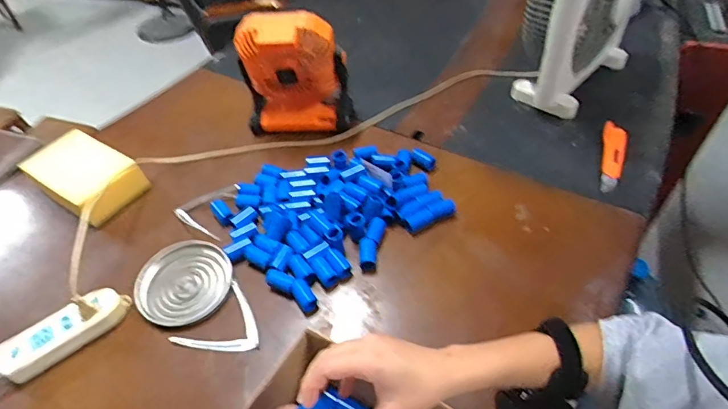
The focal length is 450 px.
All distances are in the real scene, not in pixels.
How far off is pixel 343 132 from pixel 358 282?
37.1 centimetres

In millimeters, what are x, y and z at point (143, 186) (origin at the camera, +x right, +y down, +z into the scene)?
(-421, -34, 851)

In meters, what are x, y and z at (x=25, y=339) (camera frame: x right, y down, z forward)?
(-0.485, 0.193, 0.639)

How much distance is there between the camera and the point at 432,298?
2.196 feet

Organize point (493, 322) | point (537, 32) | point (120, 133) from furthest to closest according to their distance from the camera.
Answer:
point (120, 133)
point (537, 32)
point (493, 322)

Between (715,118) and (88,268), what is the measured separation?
4.902 feet

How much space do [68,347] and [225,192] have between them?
0.340 metres

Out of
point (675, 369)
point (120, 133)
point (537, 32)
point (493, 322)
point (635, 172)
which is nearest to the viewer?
point (675, 369)

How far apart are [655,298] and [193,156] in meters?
1.209

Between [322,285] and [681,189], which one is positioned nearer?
[322,285]

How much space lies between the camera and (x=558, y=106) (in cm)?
88.1

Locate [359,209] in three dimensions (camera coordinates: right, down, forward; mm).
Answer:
(-8, 9, 746)

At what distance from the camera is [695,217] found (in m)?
1.299

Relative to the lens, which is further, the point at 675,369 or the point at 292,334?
the point at 292,334

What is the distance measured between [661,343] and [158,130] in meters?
1.006

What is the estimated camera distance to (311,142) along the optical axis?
0.956 m

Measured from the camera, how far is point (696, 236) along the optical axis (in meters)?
1.338

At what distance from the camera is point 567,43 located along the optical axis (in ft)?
2.564

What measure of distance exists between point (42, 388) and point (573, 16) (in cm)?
97.1

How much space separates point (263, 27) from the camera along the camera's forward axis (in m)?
0.784

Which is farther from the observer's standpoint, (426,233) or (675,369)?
(426,233)

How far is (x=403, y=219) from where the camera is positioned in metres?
0.744

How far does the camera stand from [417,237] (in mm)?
729
